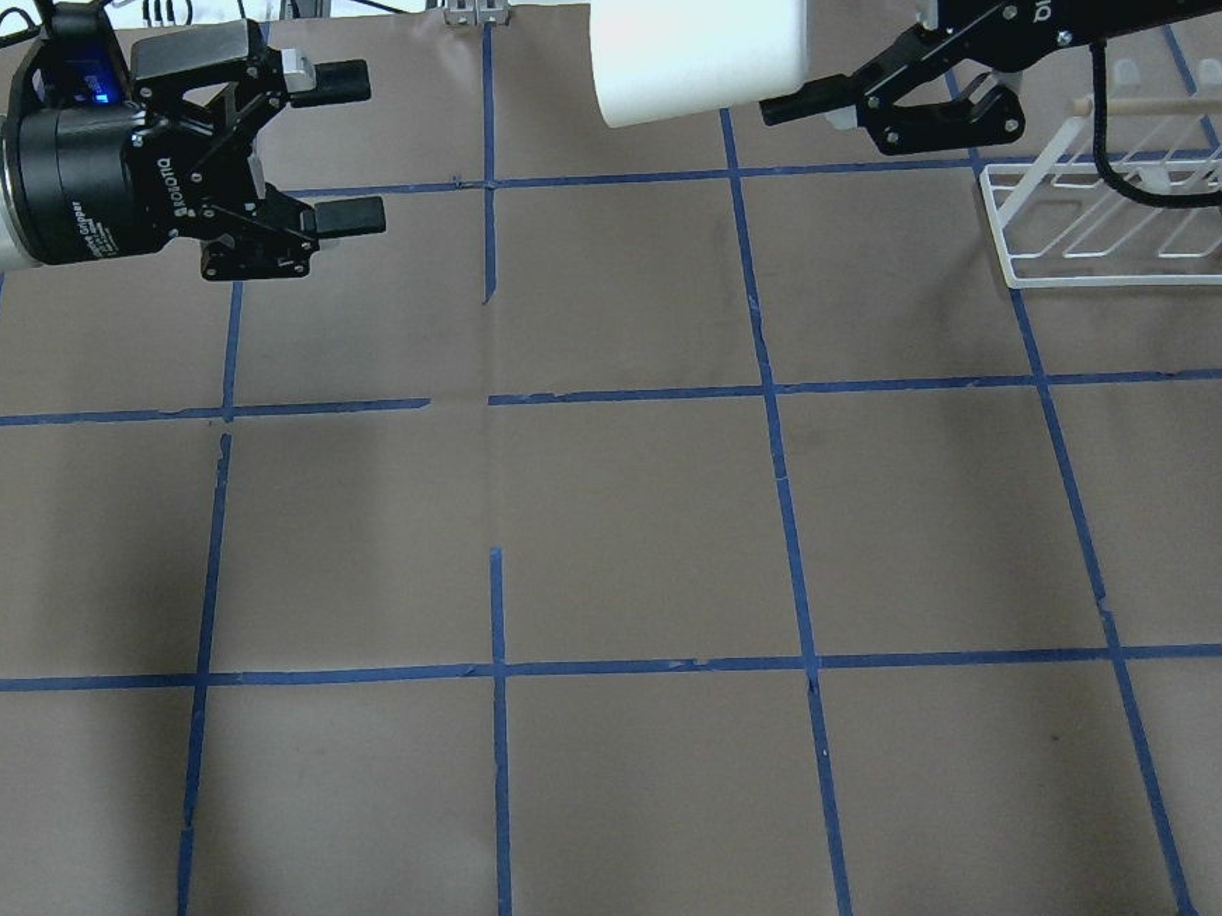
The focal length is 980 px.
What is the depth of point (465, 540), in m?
0.831
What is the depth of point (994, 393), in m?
0.863
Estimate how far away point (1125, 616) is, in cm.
77.5
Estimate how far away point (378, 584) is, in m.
0.824
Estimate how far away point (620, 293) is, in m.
0.920
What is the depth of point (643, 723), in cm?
76.4
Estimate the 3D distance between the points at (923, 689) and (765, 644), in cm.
12.4
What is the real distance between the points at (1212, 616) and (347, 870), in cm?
70.2
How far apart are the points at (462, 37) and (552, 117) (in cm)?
14.1
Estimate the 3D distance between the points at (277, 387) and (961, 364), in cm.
61.6
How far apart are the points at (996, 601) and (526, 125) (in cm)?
61.8
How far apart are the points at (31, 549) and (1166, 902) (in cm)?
91.8
